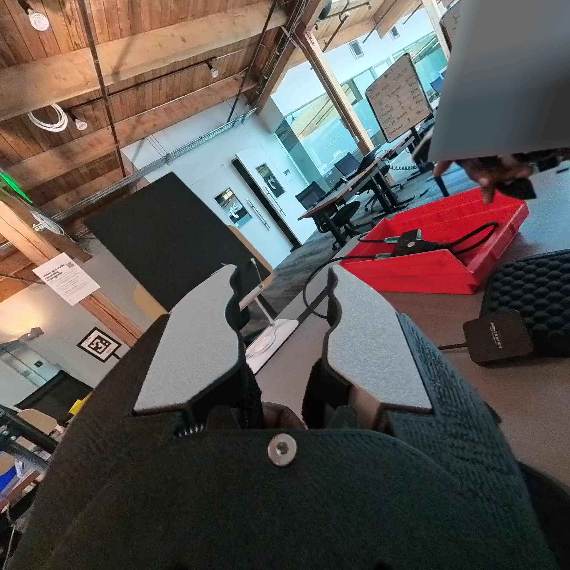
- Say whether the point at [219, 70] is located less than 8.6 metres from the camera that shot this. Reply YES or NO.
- YES
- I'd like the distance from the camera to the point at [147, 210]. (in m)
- Its depth is about 0.69 metres.
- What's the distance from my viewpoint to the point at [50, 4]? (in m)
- The camera is 2.02 metres from the point at [50, 4].
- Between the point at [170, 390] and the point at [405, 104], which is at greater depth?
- The point at [405, 104] is the more distant one.
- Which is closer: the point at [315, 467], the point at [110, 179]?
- It's the point at [315, 467].
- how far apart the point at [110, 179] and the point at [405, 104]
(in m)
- My estimate is 5.26 metres.
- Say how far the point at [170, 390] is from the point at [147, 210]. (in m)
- roughly 0.76 metres
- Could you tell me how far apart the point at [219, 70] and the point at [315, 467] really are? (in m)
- About 5.78 metres apart.
